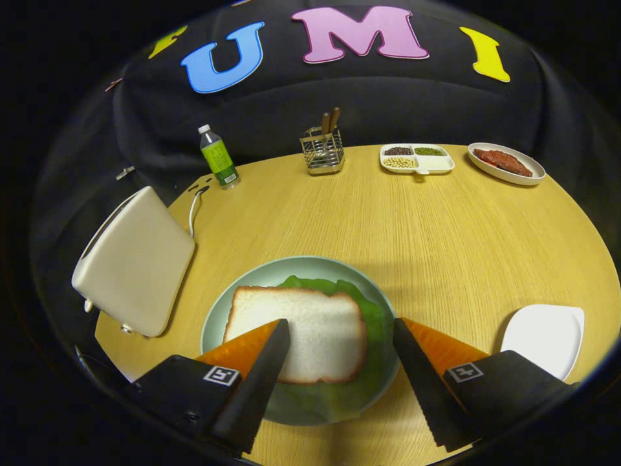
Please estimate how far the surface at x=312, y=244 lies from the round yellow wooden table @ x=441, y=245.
0.174 m
